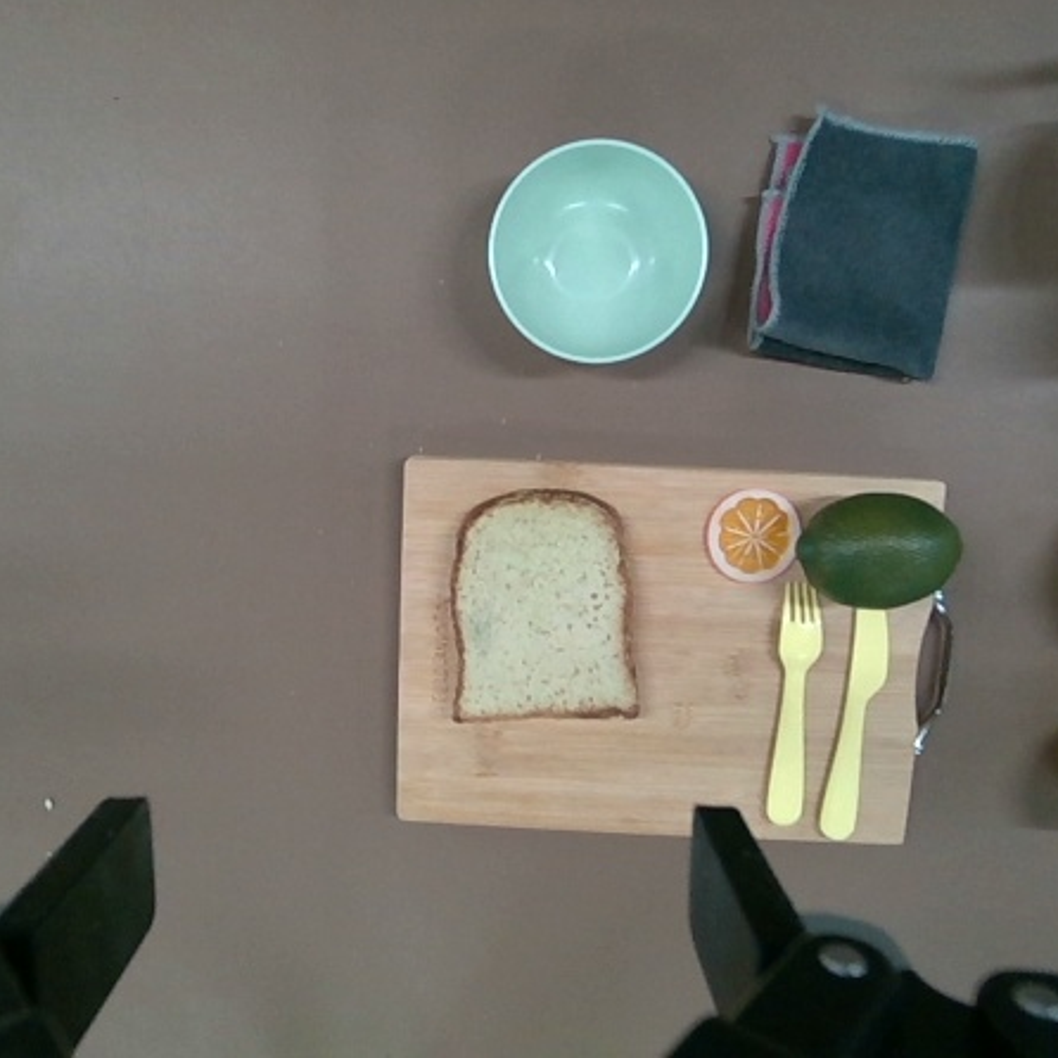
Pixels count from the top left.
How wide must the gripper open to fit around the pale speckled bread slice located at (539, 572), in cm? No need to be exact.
11 centimetres
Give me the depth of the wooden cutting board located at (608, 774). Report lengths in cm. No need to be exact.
59 centimetres
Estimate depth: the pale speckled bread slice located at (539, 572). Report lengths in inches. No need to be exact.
22 inches
